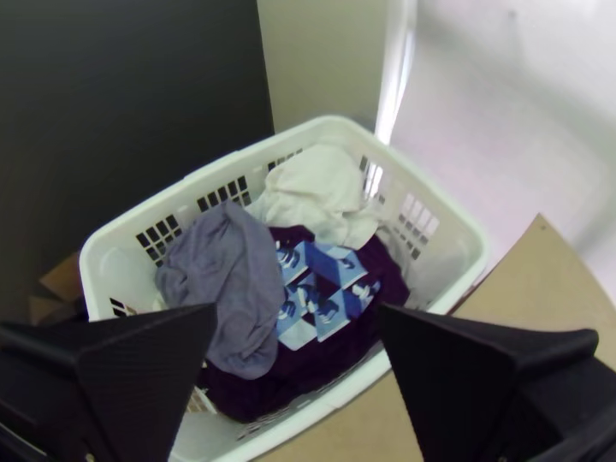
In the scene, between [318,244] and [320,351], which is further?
[318,244]

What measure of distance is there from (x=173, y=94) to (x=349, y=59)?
597 millimetres

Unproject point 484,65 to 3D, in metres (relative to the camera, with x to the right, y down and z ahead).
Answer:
(0.316, -0.294, 0.394)

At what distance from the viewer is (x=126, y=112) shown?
2.569 feet

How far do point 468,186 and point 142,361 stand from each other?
0.67 m

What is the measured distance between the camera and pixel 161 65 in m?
0.75

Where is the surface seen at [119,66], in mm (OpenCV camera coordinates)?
(-567, -508, 659)

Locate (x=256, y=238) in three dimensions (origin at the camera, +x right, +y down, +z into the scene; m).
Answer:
(-0.076, 0.011, 0.430)

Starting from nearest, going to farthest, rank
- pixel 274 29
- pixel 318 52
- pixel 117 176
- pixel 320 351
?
1. pixel 320 351
2. pixel 318 52
3. pixel 274 29
4. pixel 117 176

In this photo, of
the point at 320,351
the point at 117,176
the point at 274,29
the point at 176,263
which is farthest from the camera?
the point at 117,176

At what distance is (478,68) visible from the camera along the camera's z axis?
40.7 centimetres

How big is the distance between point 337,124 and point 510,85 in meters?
0.35

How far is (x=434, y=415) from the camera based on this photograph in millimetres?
70

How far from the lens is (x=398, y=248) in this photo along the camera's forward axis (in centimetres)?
54.1

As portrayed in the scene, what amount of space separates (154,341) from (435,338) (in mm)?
76

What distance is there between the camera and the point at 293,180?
1.713 feet

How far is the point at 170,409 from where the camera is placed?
0.07 metres

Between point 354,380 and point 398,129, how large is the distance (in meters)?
0.59

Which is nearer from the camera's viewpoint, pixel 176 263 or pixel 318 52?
pixel 176 263

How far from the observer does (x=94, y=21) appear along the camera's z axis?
503 millimetres

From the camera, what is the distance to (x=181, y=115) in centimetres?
92.9

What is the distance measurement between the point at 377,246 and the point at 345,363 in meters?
0.21
